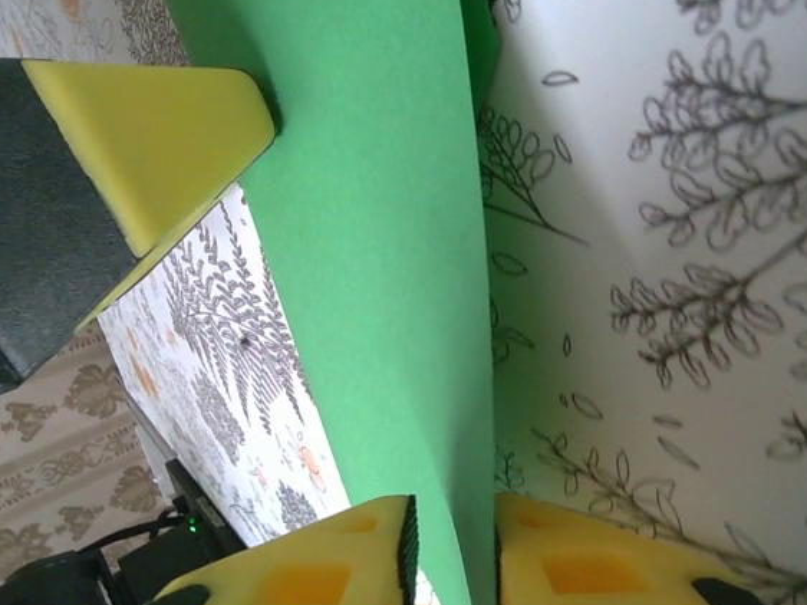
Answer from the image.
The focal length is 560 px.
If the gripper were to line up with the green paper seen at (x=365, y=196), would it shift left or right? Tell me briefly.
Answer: I'd say left.
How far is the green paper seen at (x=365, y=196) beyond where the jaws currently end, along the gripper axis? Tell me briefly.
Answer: About 2.9 cm along the axis.
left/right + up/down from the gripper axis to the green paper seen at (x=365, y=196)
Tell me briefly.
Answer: Move 1.4 cm left and 4.7 cm up.
